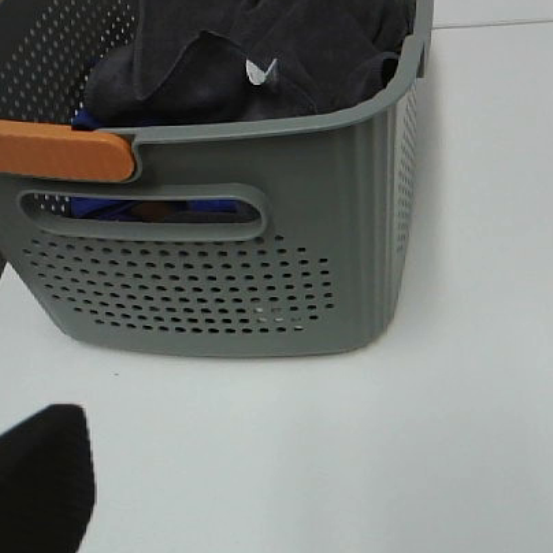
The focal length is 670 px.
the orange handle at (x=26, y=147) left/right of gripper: Left
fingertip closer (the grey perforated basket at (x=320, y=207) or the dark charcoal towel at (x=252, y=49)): The grey perforated basket
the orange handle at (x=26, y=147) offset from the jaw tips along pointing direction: 19.5 cm
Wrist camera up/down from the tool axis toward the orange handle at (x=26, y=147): Up
